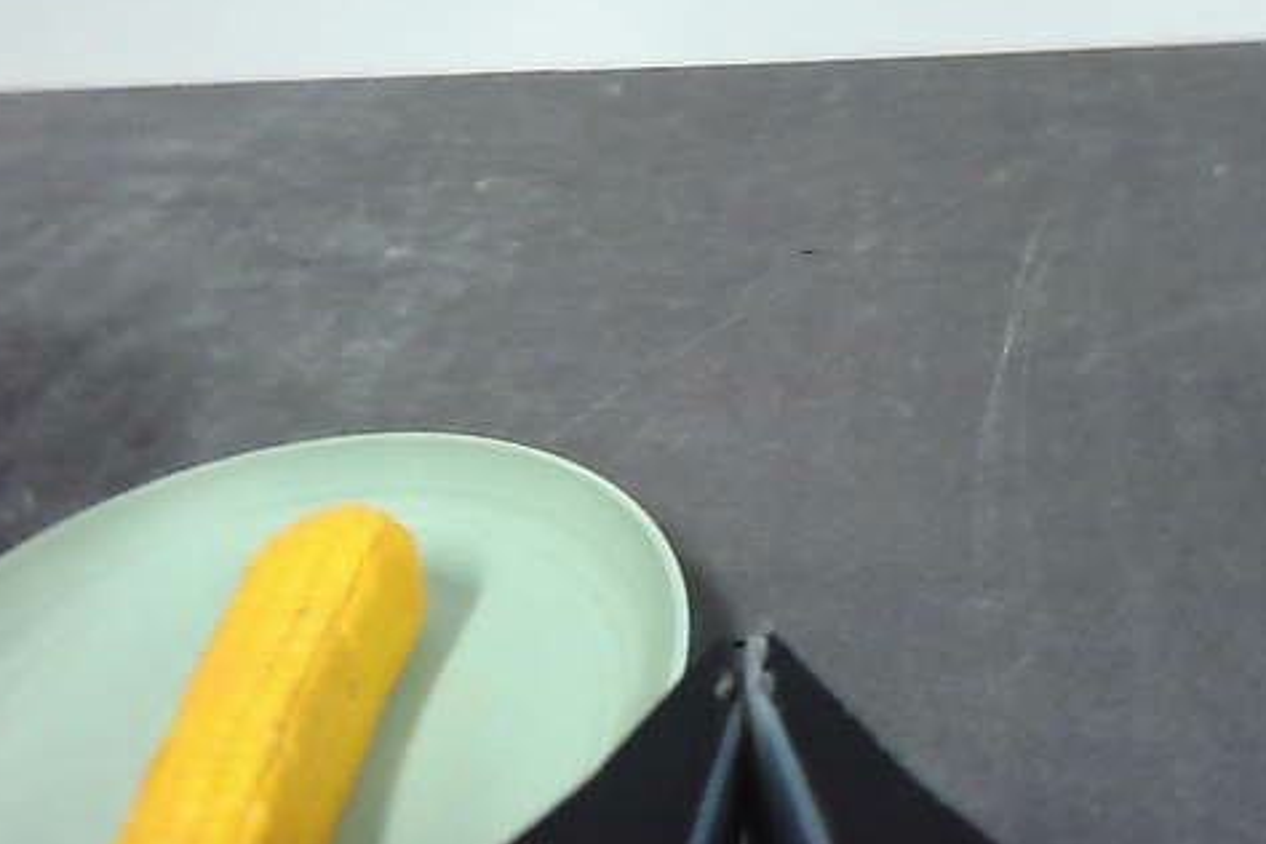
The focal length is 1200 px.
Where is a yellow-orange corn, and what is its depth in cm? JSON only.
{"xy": [276, 709], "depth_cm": 25.3}
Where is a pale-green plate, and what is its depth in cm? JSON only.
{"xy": [554, 572], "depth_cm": 33.5}
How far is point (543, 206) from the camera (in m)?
0.586
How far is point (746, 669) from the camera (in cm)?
12.1
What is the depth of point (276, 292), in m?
0.524
